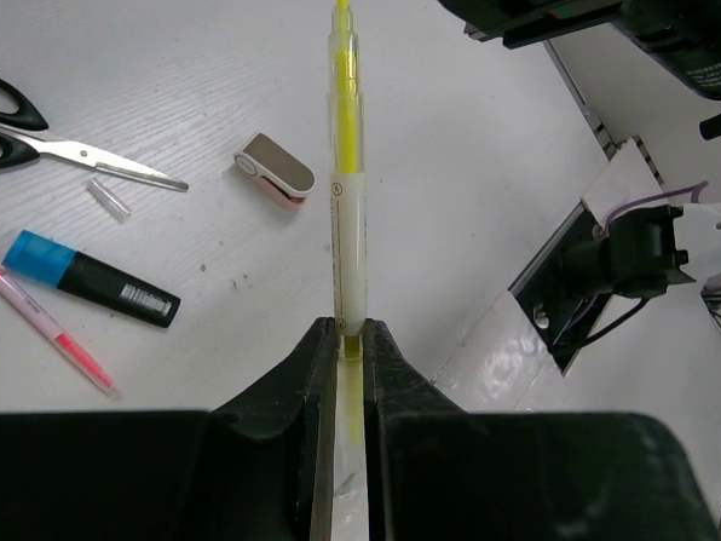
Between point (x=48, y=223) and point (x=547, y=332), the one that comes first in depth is point (x=48, y=223).
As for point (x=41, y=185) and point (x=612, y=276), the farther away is point (x=612, y=276).
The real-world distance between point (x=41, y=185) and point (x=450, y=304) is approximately 356 mm.
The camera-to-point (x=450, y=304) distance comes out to 479 mm.
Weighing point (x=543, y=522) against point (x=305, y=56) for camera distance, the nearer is point (x=543, y=522).
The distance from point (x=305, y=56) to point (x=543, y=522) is 473 mm.
